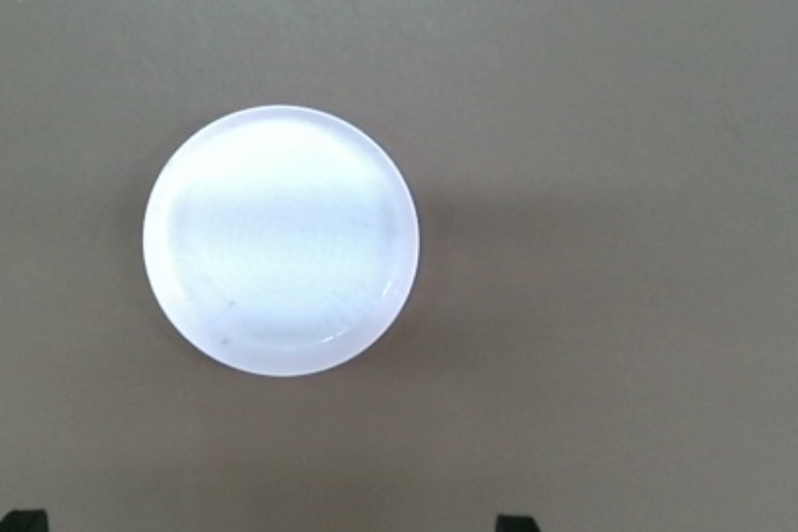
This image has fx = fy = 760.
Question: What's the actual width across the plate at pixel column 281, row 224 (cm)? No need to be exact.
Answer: The plate at pixel column 281, row 224: about 19 cm.

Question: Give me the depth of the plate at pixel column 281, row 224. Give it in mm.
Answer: The camera is 521 mm from the plate at pixel column 281, row 224.

